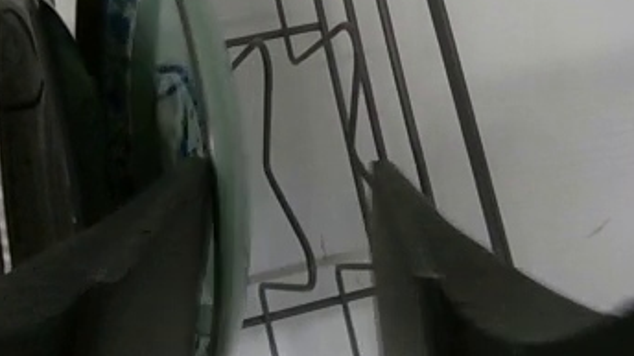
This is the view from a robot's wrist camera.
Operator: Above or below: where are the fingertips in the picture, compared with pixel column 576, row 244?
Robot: above
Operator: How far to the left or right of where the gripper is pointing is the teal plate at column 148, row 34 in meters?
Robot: 0.037m to the left
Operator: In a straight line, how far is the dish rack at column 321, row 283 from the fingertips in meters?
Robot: about 0.165m
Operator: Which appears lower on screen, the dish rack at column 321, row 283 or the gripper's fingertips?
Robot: the dish rack at column 321, row 283
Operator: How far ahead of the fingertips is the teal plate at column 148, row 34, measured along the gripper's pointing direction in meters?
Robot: about 0.046m
